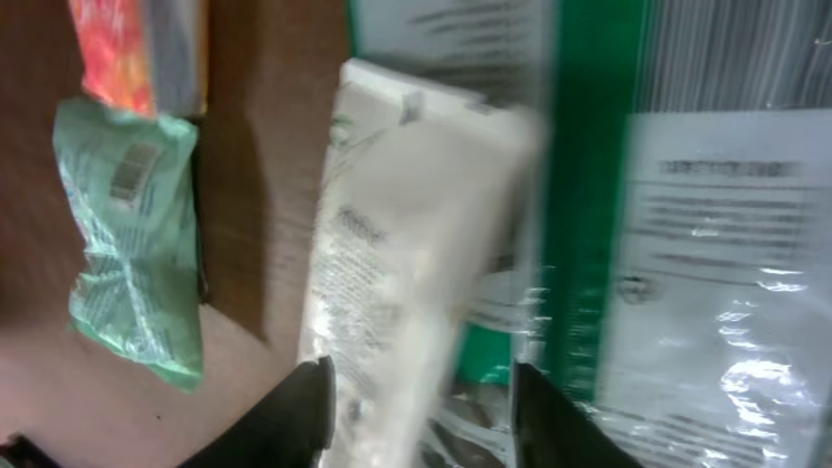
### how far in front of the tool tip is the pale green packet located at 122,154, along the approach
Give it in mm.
To be level with the pale green packet located at 122,154, the gripper must still advance 94mm.

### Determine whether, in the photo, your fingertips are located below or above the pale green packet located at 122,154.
The fingertips appear below the pale green packet located at 122,154 in the photo.

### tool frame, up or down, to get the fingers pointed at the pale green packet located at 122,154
In the end effector's frame, the vertical direction toward the pale green packet located at 122,154 is up.

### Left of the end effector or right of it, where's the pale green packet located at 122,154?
Relative to my fingers, the pale green packet located at 122,154 is on my left.

